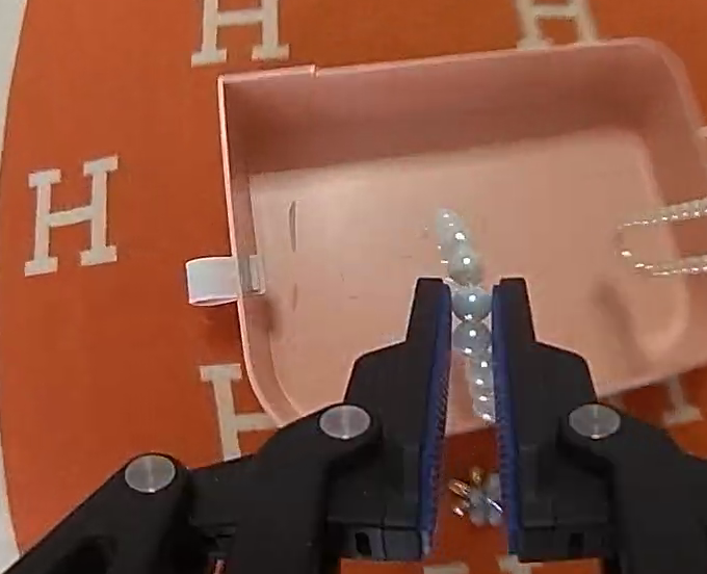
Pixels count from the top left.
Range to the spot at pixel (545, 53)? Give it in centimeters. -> 21.9 cm.
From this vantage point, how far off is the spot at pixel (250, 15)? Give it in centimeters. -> 27.1 cm.
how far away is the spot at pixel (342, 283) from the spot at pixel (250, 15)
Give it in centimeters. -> 13.0 cm.
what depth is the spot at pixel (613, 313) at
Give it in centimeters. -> 24.3 cm.
